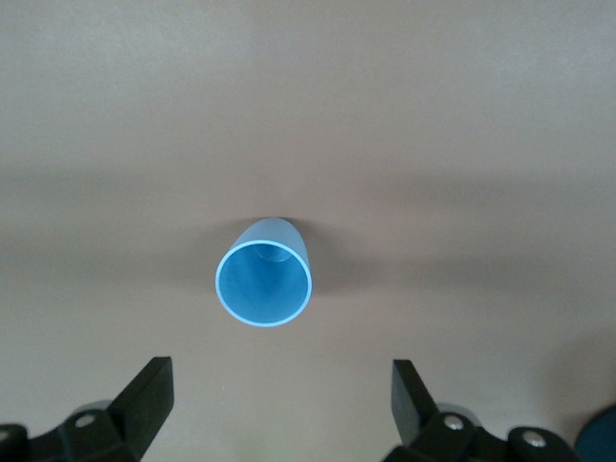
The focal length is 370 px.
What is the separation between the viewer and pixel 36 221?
1.327ft

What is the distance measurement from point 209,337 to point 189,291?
0.214ft

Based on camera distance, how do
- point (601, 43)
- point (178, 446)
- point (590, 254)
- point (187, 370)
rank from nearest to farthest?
1. point (601, 43)
2. point (590, 254)
3. point (187, 370)
4. point (178, 446)

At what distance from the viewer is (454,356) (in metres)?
0.447

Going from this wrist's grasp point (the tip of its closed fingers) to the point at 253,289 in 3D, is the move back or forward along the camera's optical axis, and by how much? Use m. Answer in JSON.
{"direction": "forward", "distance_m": 0.195}

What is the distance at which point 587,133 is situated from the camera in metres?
0.355

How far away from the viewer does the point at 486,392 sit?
464 mm

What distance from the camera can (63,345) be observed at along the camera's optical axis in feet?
1.508

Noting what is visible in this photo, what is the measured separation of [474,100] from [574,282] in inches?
9.24

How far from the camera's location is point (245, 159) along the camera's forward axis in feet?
1.227

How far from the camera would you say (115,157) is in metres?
0.378

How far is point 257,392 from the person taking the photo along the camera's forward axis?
0.475 m

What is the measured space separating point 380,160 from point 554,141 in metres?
0.169

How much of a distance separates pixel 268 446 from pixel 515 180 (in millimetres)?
456

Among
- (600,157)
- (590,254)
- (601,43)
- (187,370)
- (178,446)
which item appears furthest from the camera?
(178,446)

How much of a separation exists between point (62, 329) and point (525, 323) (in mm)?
554

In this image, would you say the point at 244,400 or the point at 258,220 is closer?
the point at 258,220

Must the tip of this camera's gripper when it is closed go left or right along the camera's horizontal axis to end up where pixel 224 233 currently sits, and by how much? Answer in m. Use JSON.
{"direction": "left", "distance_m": 0.081}

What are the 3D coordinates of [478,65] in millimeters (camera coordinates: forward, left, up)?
(338, -154, 153)

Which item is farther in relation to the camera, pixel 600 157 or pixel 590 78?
pixel 600 157

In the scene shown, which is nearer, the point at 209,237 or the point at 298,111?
the point at 298,111

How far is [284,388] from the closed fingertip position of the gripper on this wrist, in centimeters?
33.8

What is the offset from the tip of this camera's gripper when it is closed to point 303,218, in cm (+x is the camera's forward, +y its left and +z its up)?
(23.0, -0.4, 7.4)

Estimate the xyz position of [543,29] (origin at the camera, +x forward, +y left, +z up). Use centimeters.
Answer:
(32.7, -20.6, 18.0)

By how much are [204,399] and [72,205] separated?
11.29 inches

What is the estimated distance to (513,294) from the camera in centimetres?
41.6

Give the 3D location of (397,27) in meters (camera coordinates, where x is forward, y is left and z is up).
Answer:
(0.330, -0.077, 0.183)
